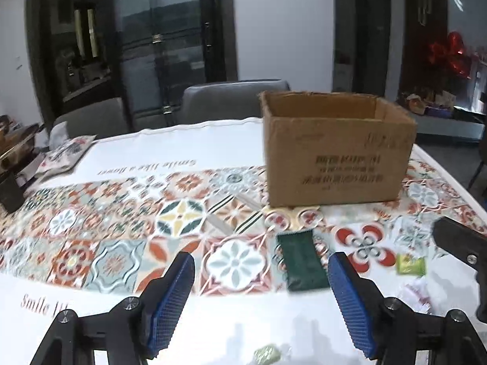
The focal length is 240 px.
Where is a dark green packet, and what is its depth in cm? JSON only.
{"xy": [306, 273], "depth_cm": 27.9}
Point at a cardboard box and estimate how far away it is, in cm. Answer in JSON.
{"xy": [330, 146], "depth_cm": 32.0}
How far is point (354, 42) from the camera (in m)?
2.867
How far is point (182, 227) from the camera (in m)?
0.362
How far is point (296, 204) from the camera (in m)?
0.385
